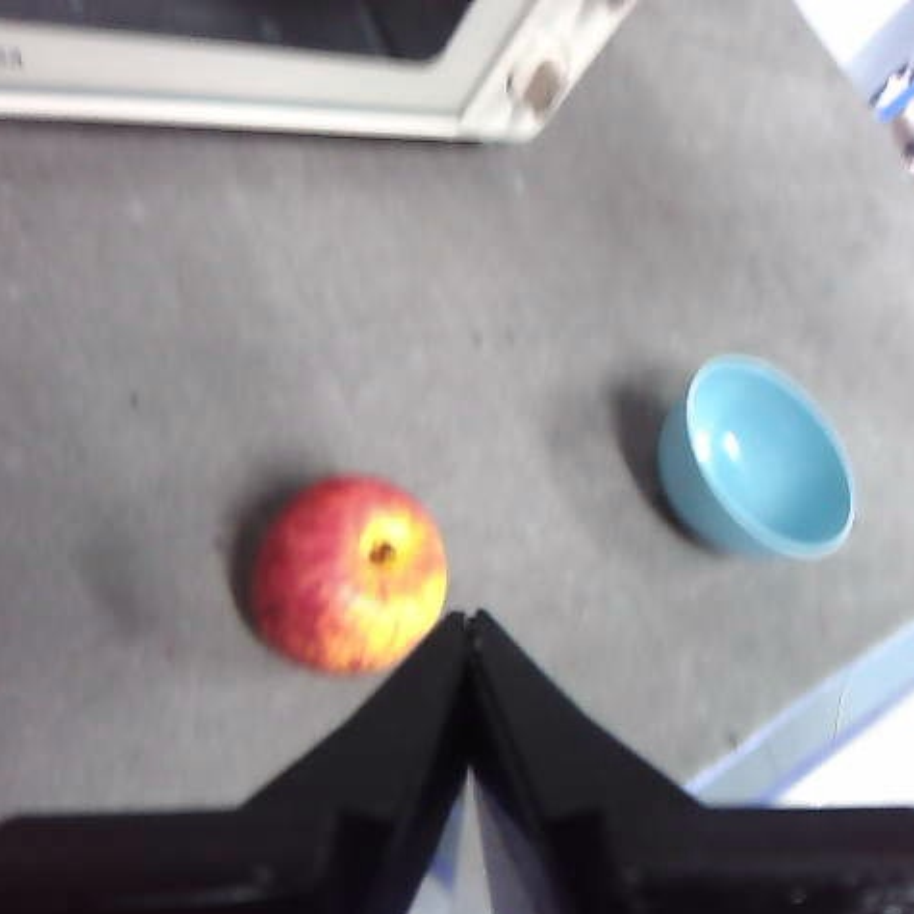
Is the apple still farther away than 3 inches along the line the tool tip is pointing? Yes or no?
Yes.

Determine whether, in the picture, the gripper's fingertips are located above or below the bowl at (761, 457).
The gripper's fingertips appear below the bowl at (761, 457) in the picture.

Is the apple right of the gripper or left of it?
The answer is left.

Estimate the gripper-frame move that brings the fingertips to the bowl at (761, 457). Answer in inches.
The gripper should go 7 inches to the right, 4 inches down and 16 inches forward.

